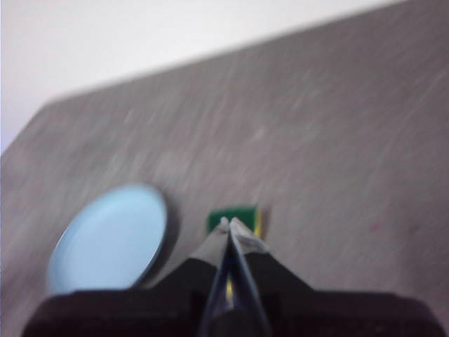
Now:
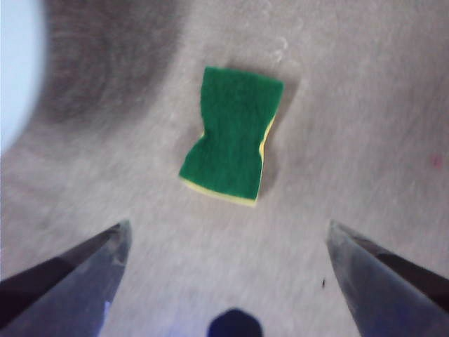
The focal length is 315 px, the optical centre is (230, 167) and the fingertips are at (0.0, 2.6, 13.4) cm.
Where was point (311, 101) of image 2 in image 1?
[281, 216]
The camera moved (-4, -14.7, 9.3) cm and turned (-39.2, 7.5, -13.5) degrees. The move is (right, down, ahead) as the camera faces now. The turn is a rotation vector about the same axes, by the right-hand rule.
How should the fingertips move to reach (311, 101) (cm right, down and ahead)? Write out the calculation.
Same point in image 1: (281, 216)
Lens distortion: small
Corrected for the turn = (281, 216) rotated by (39.2, -7.5, 13.5) degrees = (256, -7)
Shift in y = -7 - 101 = -108 px
Pixels from centre = -7 - 167 = -174 px
Depth = (focal length · move down - pixels from centre · move ahead) / shift = (315 · (-14.7) - (-174) · 9.3) / (-108) = (-4630.5 - (-1618.2)) / (-108) = -3012.3 / (-108) = 27.9 cm
Right of the camera = (x - centre x) · depth / focal length = (311 - 230) · 27.9 / 315 = 7.2 cm
Down from the camera = (y - centre y) · depth / focal length = (101 - 167) · 27.9 / 315 = -5.8 cm
From the fingertips = (right, down, depth) - fingertips = (7.2, -5.8, 27.9) - (0.0, 2.6, 13.4) = (7.2, -8.4, 14.5) cm
Between the fingers? no
